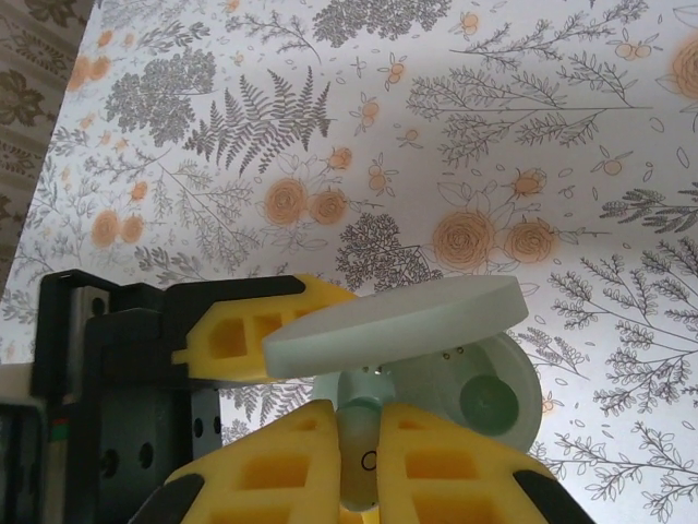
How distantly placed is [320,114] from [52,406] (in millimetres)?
293

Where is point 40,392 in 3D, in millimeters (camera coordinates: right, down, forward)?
(-81, 34, 110)

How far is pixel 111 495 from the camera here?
0.10 meters

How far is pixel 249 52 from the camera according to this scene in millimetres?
397

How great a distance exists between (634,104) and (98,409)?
309 millimetres

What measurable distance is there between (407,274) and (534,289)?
3.23 inches

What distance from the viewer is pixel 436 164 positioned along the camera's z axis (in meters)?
0.30

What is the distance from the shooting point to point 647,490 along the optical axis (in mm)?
220

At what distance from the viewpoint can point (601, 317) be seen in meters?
0.24

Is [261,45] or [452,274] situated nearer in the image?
[452,274]

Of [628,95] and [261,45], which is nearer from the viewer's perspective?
[628,95]

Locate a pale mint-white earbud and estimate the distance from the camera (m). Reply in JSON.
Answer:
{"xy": [362, 464], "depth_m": 0.081}

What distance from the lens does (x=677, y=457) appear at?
217 millimetres

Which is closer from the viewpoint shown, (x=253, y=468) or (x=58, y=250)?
(x=253, y=468)

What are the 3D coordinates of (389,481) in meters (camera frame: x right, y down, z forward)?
(0.005, 0.032, 0.061)

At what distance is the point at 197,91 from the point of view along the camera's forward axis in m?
0.42

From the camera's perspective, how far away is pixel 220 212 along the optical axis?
374 millimetres

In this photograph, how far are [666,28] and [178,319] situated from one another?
0.32m
